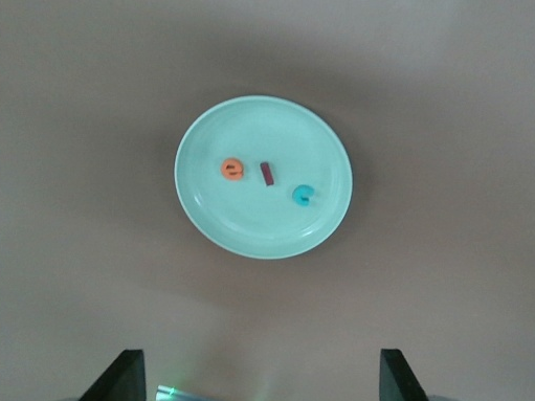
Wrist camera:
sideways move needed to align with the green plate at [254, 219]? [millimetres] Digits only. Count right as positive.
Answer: -32
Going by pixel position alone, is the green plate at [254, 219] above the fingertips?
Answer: yes
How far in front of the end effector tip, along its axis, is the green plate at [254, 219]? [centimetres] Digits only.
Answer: 33.3
